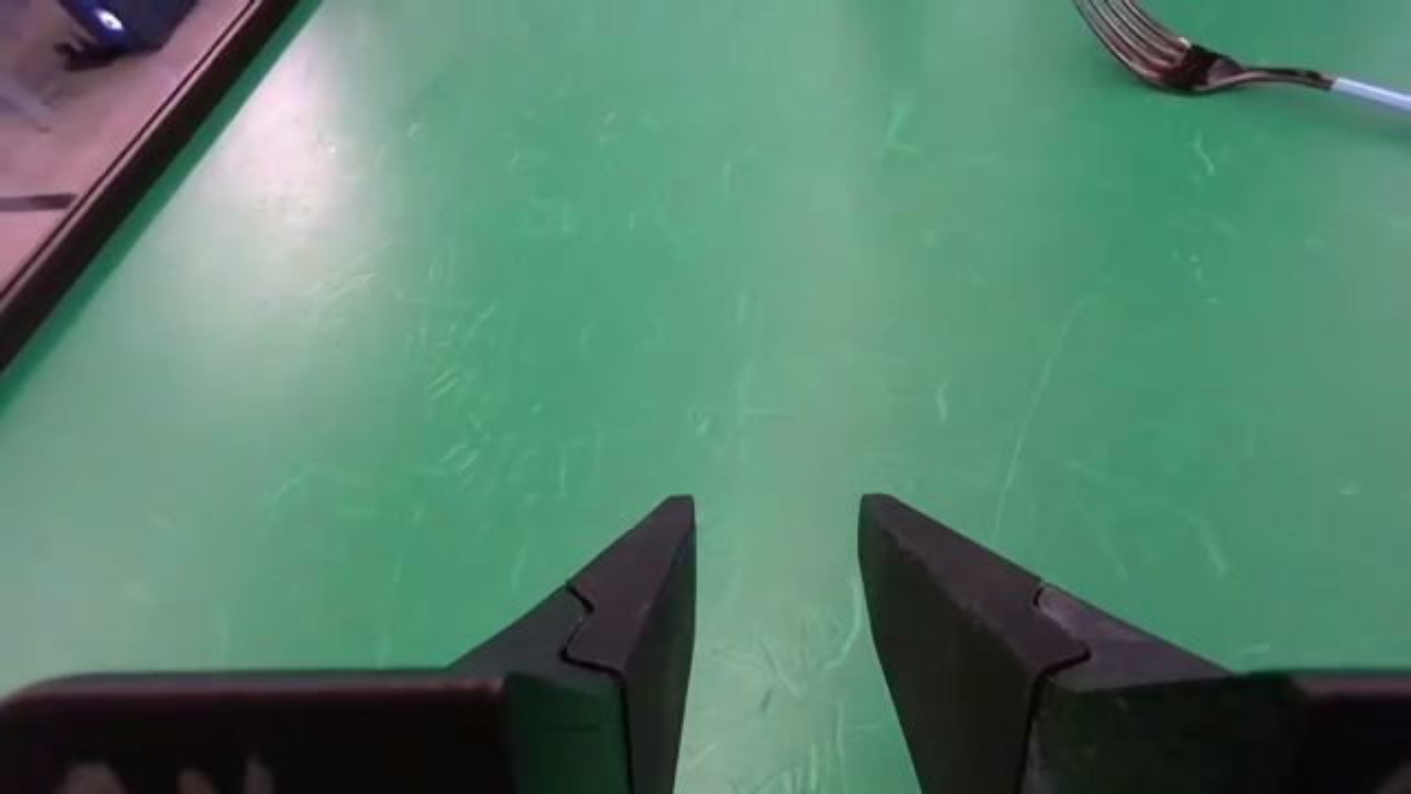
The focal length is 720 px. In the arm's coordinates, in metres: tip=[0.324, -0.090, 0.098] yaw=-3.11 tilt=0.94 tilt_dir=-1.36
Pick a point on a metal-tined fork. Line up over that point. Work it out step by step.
Metal-tined fork: pixel (1182, 67)
Where the gripper would land: (840, 673)
Error right in the image ~ 0.148 m
Error up in the image ~ 0.204 m
Image right, in the arm's axes = (cos(yaw), sin(yaw)) = (cos(-3.11), sin(-3.11)) = (-1.000, -0.032)
Image up, in the arm's axes = (-sin(yaw), cos(yaw)) = (0.032, -1.000)
Move = error right * image right + error up * image up = 0.148 * (-1.000, -0.032) + 0.204 * (0.032, -1.000) = (-0.141, -0.209) m
Goal = tip + move = (0.324, -0.090) + (-0.141, -0.209) = (0.183, -0.299) m
Length of the move = sqrt((-0.141)**2 + (-0.209)**2) = 0.252 m
Lined up before the move (within 0.02 m)? 0.252 >= 0.02, so no
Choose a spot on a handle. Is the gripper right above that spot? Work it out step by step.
Handle: pixel (1345, 87)
Where the gripper would land: (840, 673)
Error right in the image ~ 0.189 m
Error up in the image ~ 0.177 m
Image right, in the arm's axes = (cos(yaw), sin(yaw)) = (cos(-3.11), sin(-3.11)) = (-1.000, -0.032)
Image up, in the arm's axes = (-sin(yaw), cos(yaw)) = (0.032, -1.000)
Move = error right * image right + error up * image up = 0.189 * (-1.000, -0.032) + 0.177 * (0.032, -1.000) = (-0.183, -0.183) m
Goal = tip + move = (0.324, -0.090) + (-0.183, -0.183) = (0.141, -0.273) m
Length of the move = sqrt((-0.183)**2 + (-0.183)**2) = 0.259 m
Lined up (within 0.02 m)? 0.259 >= 0.02, so no
